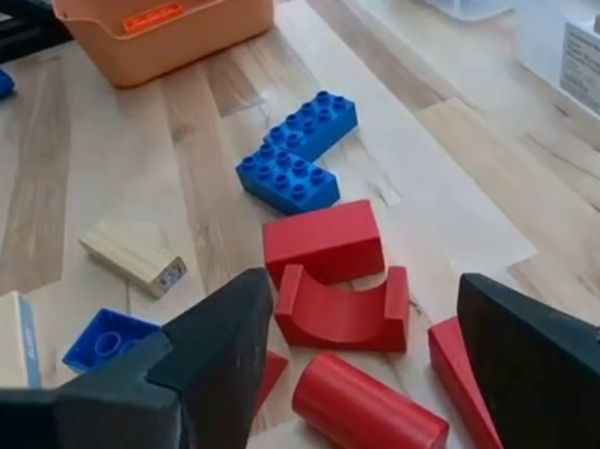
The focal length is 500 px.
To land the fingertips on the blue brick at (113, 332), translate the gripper 4.6 inches to the left, 3.5 inches down and 4.4 inches forward.
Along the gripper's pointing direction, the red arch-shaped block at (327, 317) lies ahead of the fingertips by 4.4 inches.
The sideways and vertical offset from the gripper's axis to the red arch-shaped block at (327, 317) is 0.4 inches to the left and 3.1 inches down.
